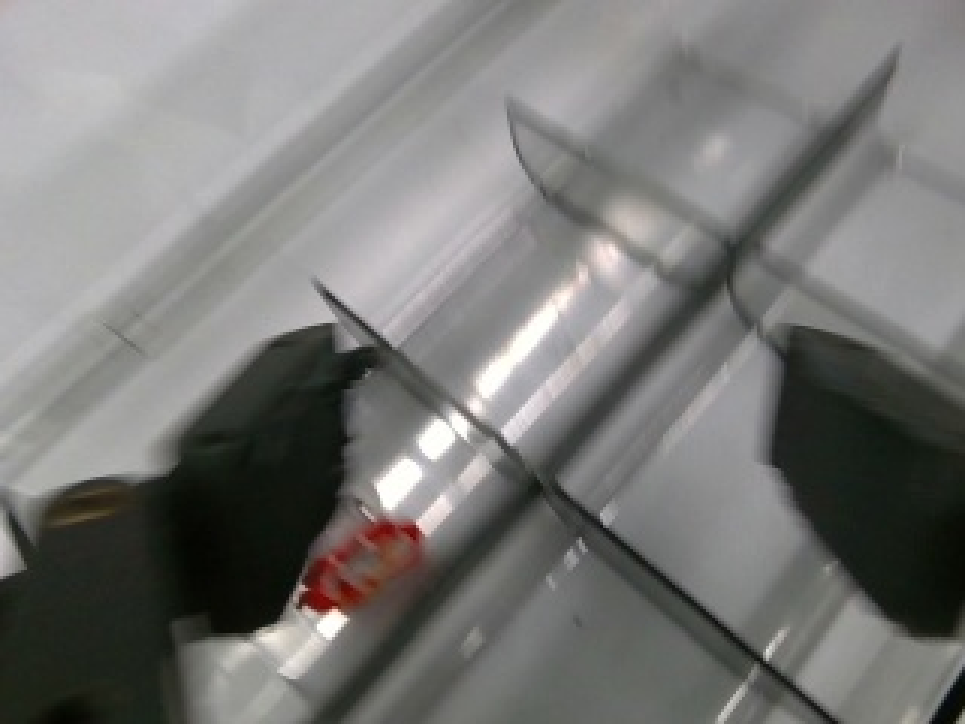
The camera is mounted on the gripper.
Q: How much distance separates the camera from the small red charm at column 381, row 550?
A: Roughly 4.8 inches.
